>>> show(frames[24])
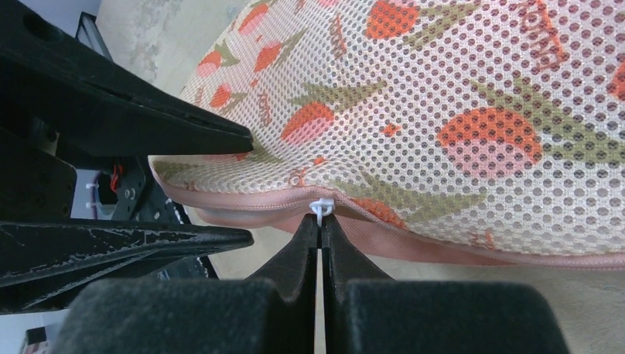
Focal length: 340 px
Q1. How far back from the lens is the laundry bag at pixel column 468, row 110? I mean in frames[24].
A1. Around 0.107 metres.

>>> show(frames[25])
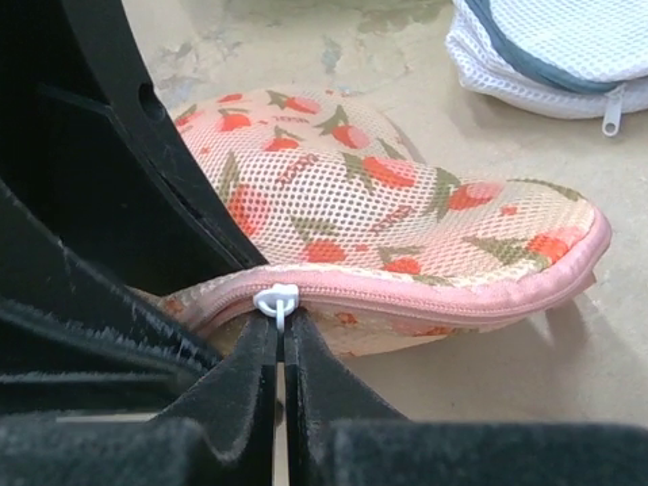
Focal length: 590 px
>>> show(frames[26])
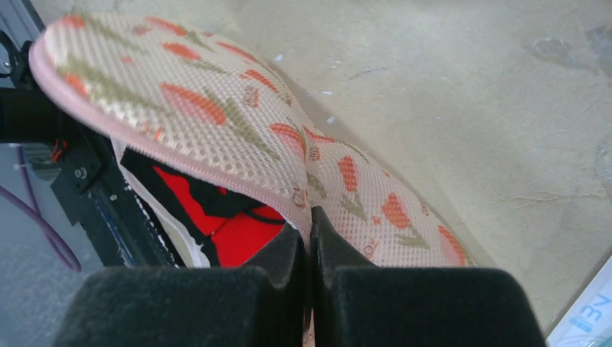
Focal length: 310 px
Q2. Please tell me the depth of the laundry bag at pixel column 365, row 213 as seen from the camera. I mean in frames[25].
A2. Maybe 0.226 metres.

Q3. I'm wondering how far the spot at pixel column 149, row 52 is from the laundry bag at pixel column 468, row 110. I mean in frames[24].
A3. 0.415 metres

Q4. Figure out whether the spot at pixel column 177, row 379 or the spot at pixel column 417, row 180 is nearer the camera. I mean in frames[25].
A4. the spot at pixel column 177, row 379

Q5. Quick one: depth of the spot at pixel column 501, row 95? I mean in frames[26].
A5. Roughly 0.204 metres from the viewpoint.

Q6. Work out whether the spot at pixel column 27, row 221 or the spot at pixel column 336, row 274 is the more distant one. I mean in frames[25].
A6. I think the spot at pixel column 336, row 274.

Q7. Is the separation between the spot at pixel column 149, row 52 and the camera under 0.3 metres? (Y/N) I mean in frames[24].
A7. N.

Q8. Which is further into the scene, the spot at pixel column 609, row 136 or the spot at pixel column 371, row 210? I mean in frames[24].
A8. Farther: the spot at pixel column 371, row 210

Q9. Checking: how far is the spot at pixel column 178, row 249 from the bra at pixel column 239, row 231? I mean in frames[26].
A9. Estimated: 0.110 metres.

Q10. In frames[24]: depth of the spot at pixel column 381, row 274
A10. Looks like 0.081 metres.

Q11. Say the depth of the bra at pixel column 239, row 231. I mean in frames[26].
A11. Roughly 0.281 metres from the viewpoint.

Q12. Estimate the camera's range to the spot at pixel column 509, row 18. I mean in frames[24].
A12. The spot at pixel column 509, row 18 sits about 0.101 metres away.

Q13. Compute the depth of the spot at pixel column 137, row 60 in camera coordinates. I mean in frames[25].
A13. The spot at pixel column 137, row 60 sits about 0.126 metres away.

